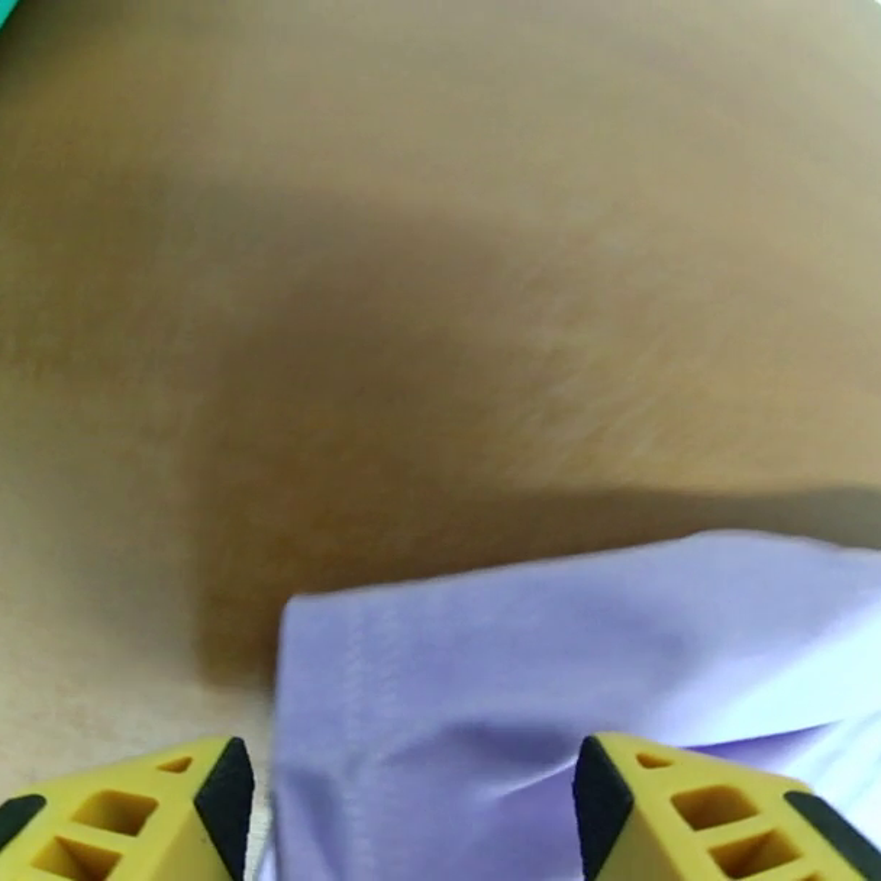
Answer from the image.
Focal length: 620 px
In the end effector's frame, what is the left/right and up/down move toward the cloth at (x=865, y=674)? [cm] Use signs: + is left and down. -13.7, 4.2
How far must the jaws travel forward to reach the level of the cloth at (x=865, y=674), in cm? 3.7
